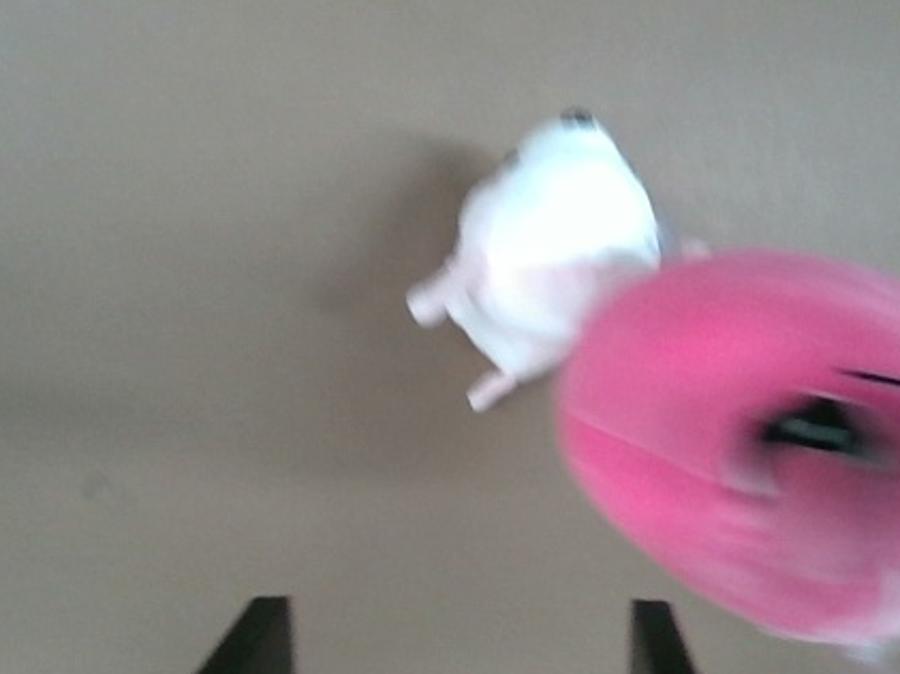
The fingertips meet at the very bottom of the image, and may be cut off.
[request] In your own frame, how far and which ways do you need to move to touch the toy @ (x=804, y=452)? [centimetres]
[reply] 12.6 cm right, 0.9 cm up and 16.3 cm forward to reach the toy @ (x=804, y=452).
